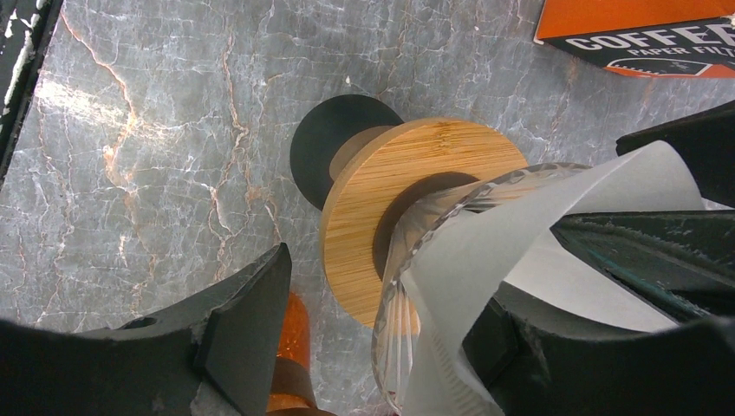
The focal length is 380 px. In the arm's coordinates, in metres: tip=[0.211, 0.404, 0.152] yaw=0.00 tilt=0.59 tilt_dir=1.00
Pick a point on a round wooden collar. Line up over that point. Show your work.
Round wooden collar: at (405, 182)
Spot straight below the gripper: (361, 251)
Gap right in the image: about 0.017 m
Gap up in the image: about 0.028 m
Image right, in the arm's axes = (cos(yaw), sin(yaw)) = (cos(0.00), sin(0.00)) = (1.000, 0.000)
Image up, in the arm's axes = (-sin(yaw), cos(yaw)) = (0.000, 1.000)
Move = gap right * image right + gap up * image up = 0.017 * (1.000, 0.000) + 0.028 * (0.000, 1.000) = (0.017, 0.028) m
Goal = tip + move = (0.211, 0.404) + (0.017, 0.028) = (0.228, 0.432) m
Length of the move = sqrt(0.017^2 + 0.028^2) = 0.033 m
Lined up to begin with (within 0.02 m)? 0.033 >= 0.02, so no
